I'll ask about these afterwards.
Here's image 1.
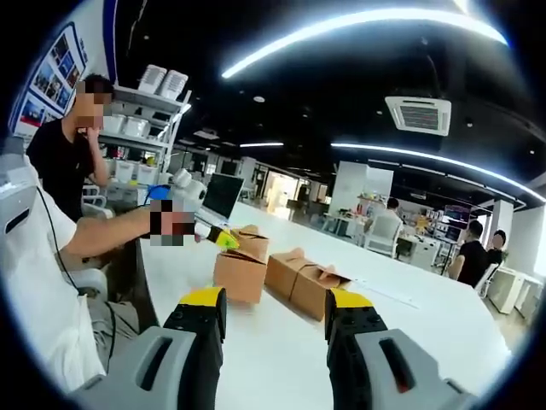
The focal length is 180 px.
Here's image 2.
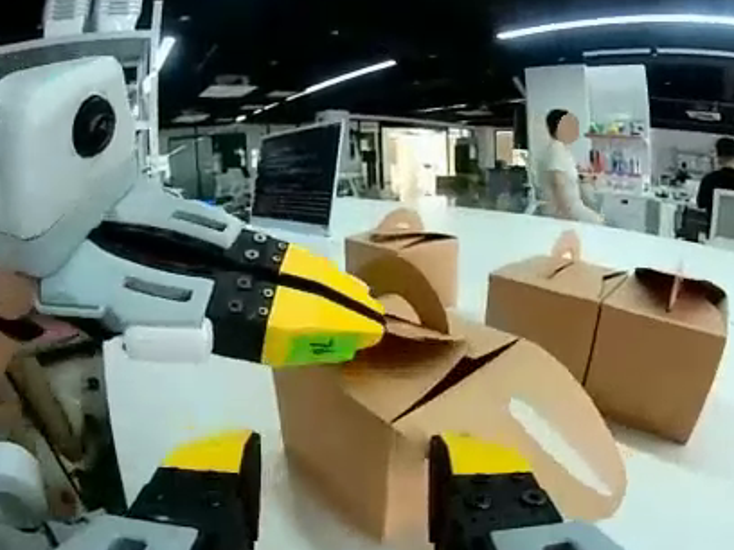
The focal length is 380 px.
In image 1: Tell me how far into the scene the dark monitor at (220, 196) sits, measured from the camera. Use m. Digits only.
0.98

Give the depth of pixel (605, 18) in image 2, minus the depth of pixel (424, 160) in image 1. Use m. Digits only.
-0.63

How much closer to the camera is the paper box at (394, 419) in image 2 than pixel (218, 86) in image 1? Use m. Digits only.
2.69

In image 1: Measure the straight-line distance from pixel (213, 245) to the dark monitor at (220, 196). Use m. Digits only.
0.43

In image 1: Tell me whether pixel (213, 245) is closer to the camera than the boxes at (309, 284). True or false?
false

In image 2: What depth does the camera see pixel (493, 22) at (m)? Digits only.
3.25

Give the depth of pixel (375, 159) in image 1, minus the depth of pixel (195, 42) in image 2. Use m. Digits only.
0.99

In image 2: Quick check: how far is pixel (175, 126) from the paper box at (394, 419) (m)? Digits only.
6.39

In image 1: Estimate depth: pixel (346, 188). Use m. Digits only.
4.95

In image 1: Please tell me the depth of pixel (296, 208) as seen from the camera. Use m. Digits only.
5.21

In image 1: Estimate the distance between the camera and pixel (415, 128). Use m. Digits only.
1.89

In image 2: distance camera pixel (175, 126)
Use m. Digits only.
5.18

